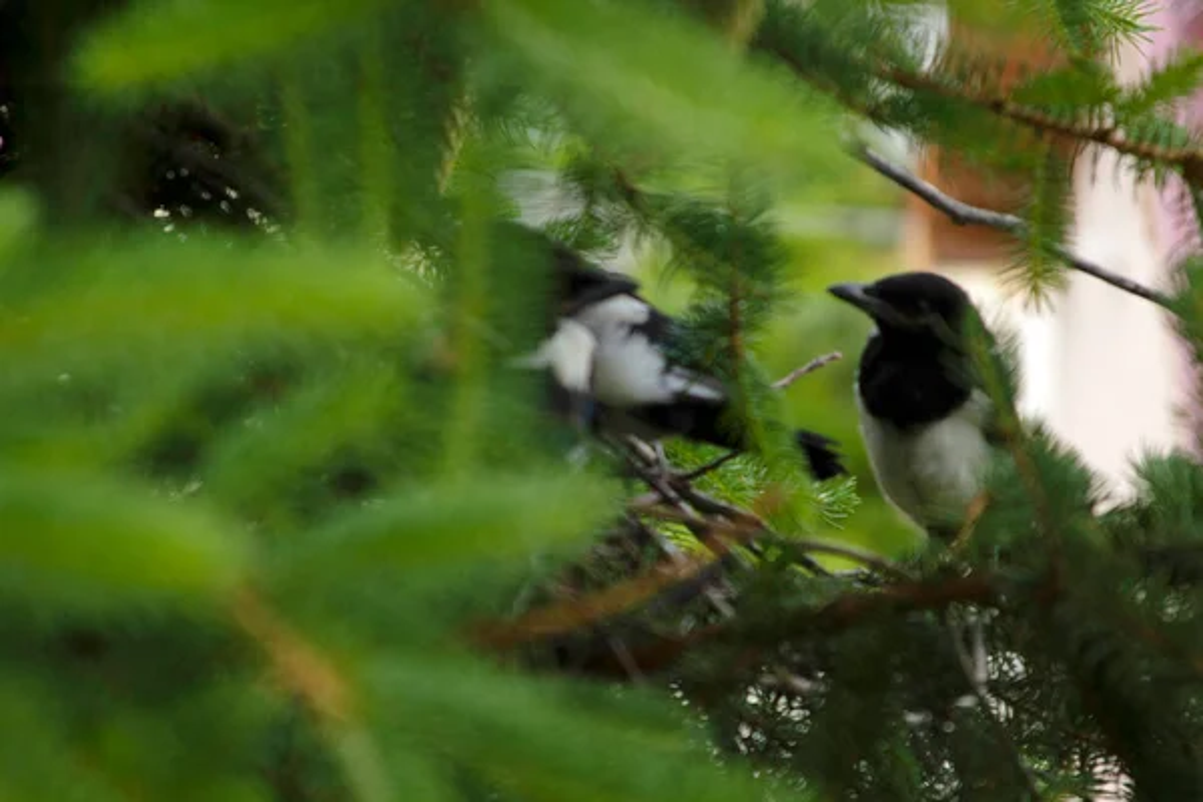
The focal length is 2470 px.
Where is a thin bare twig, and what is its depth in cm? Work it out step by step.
Position in the image: (993, 221)
Opposite edges: (853, 153), (1169, 305)
Span in pixels = √((1169 − 853)² + (305 − 153)²) = 351 px
Physical span ≈ 15.1 cm
Depth = focal length × physical span / span in pixels = 2470 × 15.1 / 351 = 106.3 cm
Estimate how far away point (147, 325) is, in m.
0.60
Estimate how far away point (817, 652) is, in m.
0.83
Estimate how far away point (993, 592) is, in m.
0.81
